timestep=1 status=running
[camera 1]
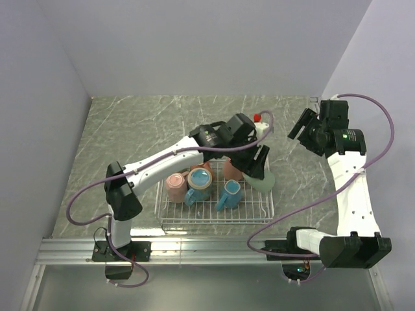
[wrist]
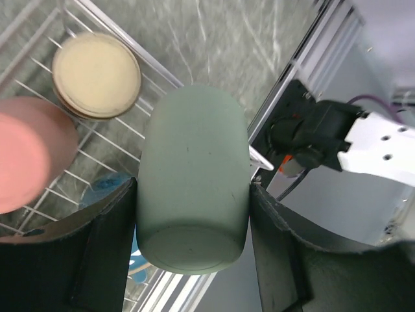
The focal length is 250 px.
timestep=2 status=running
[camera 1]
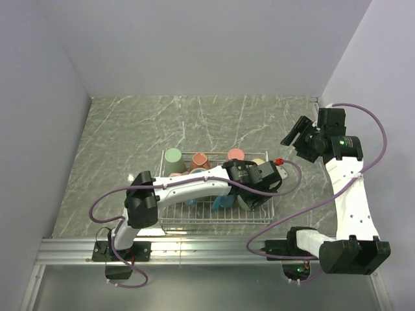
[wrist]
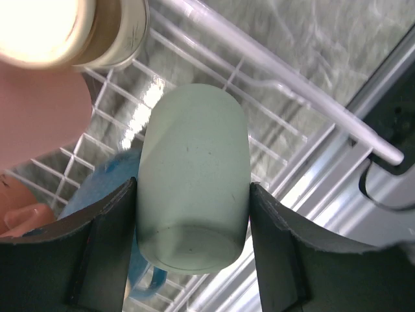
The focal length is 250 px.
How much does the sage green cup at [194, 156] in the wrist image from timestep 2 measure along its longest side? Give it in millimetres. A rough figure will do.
Approximately 108 mm
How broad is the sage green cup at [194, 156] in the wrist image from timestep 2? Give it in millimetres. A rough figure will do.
Approximately 58 mm
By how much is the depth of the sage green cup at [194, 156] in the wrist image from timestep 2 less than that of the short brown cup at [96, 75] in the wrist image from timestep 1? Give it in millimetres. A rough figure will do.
71 mm
